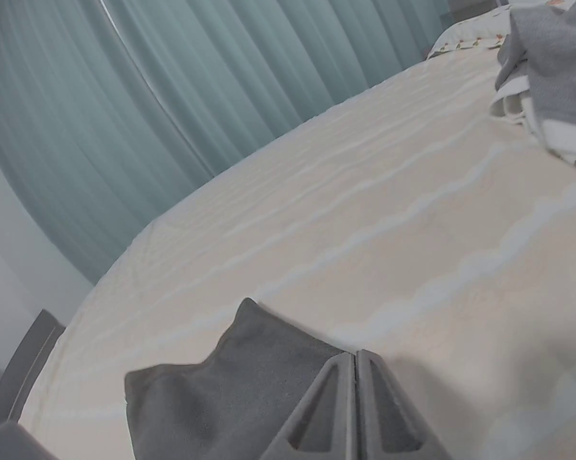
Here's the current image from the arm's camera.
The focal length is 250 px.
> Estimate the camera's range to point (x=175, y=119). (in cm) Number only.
131.0
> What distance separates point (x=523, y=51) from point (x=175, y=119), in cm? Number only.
152.0
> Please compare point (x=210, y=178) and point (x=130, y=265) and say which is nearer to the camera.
point (x=130, y=265)
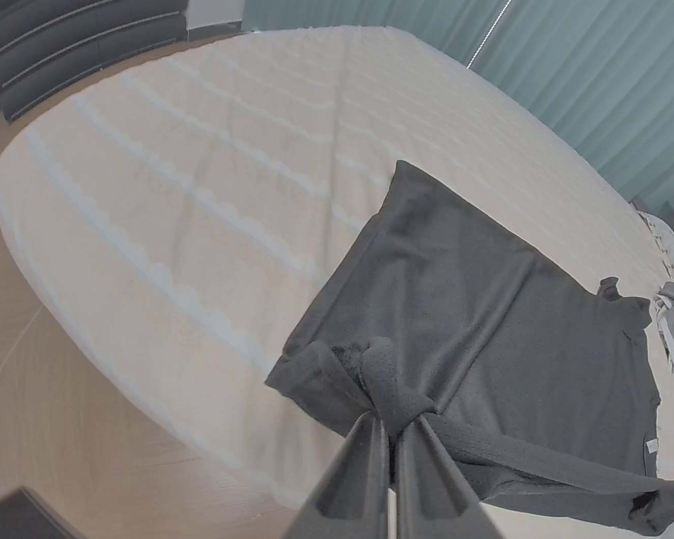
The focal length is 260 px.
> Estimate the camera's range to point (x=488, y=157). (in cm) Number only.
43.8
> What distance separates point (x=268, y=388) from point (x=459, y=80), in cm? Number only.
102.0
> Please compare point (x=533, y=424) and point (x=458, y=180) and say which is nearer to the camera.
point (x=533, y=424)
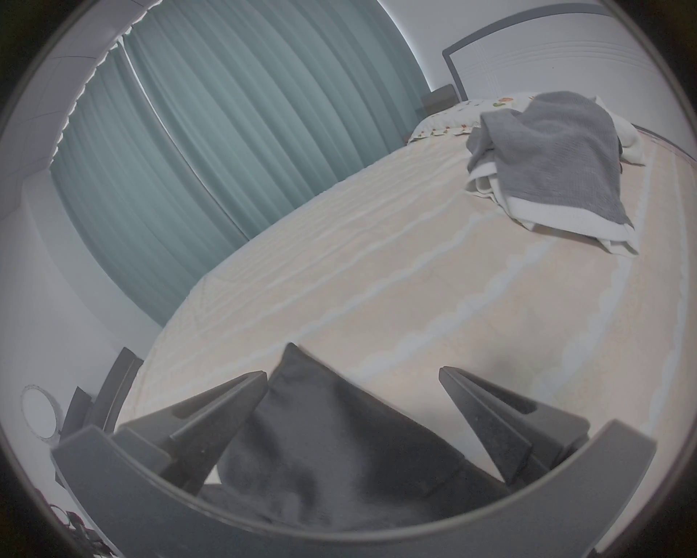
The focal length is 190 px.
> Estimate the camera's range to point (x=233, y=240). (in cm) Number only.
130.6
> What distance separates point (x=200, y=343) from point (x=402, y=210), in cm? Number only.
48.6
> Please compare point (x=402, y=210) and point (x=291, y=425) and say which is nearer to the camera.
point (x=291, y=425)
